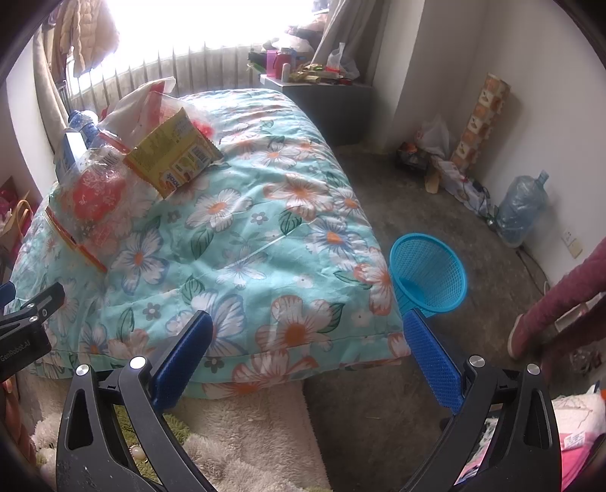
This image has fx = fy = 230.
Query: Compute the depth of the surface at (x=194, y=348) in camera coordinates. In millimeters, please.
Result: 84
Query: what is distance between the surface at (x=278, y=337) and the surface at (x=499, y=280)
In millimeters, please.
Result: 1214
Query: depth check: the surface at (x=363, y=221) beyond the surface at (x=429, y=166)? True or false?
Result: False
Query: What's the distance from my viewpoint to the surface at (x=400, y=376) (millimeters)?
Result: 617
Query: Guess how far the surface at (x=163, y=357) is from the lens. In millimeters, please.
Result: 65
